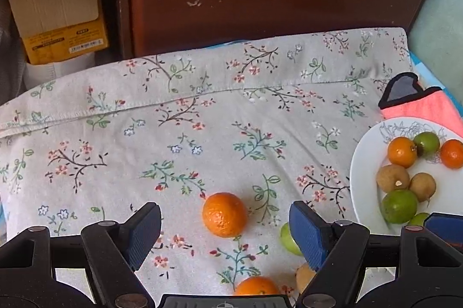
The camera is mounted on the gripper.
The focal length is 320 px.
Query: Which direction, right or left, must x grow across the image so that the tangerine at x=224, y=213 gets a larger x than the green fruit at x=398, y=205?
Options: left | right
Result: left
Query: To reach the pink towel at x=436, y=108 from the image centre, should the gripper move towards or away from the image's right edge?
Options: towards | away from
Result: towards
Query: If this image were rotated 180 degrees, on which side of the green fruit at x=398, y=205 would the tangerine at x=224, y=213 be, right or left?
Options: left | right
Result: right
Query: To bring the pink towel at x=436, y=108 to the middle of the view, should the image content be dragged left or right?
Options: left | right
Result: left
